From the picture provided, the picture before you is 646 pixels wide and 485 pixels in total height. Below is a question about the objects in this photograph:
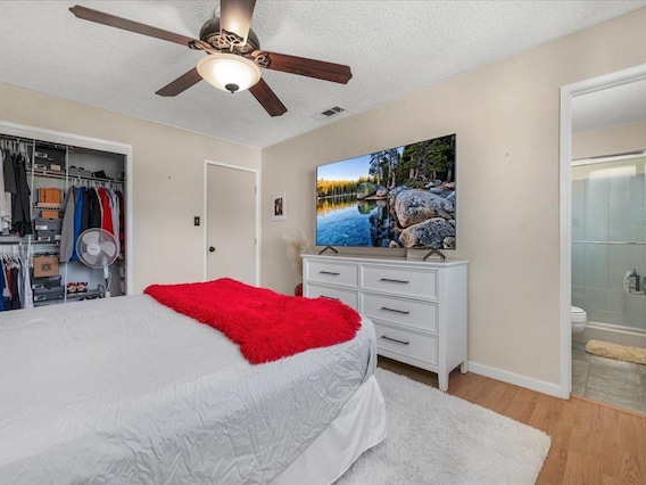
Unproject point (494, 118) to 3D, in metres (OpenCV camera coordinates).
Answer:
(1.28, -0.92, 2.29)

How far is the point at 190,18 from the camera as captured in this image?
5.93ft

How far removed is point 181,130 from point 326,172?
185cm

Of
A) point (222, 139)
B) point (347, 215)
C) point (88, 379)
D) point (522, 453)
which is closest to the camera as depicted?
point (88, 379)

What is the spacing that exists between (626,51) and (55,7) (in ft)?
11.0

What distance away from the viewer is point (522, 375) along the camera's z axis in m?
2.16

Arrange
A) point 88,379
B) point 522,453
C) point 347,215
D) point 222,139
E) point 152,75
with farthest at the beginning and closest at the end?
point 222,139
point 347,215
point 152,75
point 522,453
point 88,379

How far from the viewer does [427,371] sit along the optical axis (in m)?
2.40

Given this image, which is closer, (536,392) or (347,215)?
(536,392)

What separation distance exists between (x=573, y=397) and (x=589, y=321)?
182 centimetres

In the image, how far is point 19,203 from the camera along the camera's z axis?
275cm

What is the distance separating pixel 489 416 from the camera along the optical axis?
178 centimetres

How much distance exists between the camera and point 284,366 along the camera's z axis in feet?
3.44

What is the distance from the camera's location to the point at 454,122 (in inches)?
98.1

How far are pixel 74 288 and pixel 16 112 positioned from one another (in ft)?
5.71

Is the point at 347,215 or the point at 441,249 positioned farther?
the point at 347,215

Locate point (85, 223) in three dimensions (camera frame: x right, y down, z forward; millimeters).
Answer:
(-2426, -193, 3113)

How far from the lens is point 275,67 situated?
1731 millimetres

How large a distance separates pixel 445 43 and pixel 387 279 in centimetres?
168

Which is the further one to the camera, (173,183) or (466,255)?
(173,183)

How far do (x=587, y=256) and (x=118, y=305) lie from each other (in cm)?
458

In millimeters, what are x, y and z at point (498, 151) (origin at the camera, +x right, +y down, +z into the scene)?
(1303, -672, 2273)

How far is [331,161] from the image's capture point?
3475 mm
